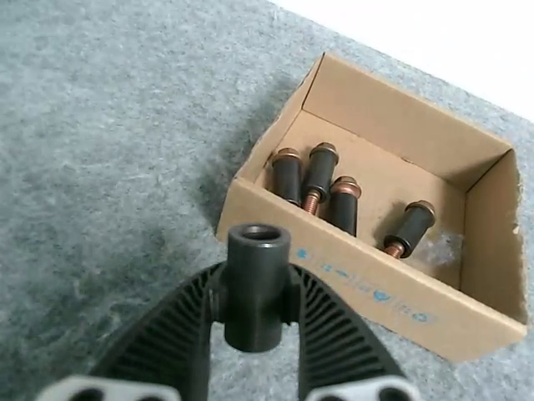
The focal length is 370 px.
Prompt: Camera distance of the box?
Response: 18.6 centimeters

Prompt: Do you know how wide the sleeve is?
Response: 1.9 centimeters

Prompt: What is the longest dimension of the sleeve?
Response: 3.9 centimeters

